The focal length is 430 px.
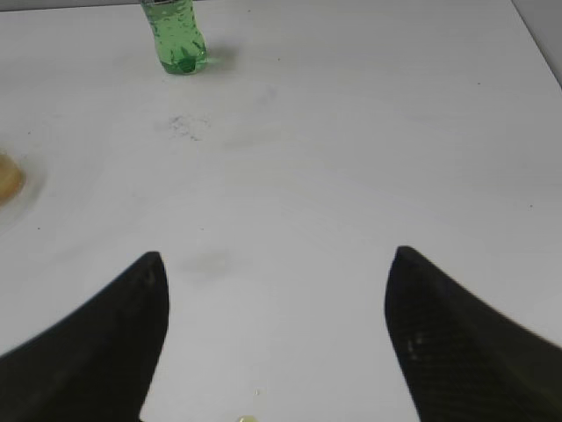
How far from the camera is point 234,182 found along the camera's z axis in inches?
16.97

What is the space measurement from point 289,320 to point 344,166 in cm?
16.8

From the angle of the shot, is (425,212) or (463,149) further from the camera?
(463,149)

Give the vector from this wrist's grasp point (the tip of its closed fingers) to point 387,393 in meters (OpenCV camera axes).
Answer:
(0.075, 0.115, 0.186)

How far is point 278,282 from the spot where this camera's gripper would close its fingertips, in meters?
0.247

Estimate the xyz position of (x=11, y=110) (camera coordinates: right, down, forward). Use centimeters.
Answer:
(-32.2, -10.1, 51.7)

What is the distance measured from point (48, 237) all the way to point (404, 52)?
1.471ft

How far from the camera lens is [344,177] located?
426 mm

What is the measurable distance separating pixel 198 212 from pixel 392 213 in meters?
0.183

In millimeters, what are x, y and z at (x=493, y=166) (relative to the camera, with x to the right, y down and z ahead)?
(206, -28, 423)

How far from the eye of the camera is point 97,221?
412 mm

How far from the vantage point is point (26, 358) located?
69 mm

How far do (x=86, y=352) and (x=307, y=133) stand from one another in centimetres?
41.0

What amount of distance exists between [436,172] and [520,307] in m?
0.142

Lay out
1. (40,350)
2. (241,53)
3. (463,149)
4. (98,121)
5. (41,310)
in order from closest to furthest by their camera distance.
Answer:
1. (40,350)
2. (41,310)
3. (463,149)
4. (98,121)
5. (241,53)

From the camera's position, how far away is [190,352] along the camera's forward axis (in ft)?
1.091

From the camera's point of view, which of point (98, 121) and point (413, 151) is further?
point (98, 121)

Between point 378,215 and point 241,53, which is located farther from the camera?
point 241,53

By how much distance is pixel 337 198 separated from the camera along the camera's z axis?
411 mm

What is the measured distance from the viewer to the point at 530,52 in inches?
20.60

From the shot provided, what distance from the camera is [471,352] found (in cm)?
7.9

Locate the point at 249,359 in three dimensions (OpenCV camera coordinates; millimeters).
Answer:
(-25, 124, 327)

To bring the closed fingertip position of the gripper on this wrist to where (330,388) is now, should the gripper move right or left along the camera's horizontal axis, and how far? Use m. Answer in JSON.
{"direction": "right", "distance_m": 0.035}

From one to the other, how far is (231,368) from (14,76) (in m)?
0.476

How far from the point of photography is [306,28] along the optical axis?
1.908 feet

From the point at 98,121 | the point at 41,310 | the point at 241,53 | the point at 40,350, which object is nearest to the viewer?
the point at 40,350

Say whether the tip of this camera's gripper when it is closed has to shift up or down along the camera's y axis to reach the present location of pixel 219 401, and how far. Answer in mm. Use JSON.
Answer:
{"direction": "down", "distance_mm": 122}
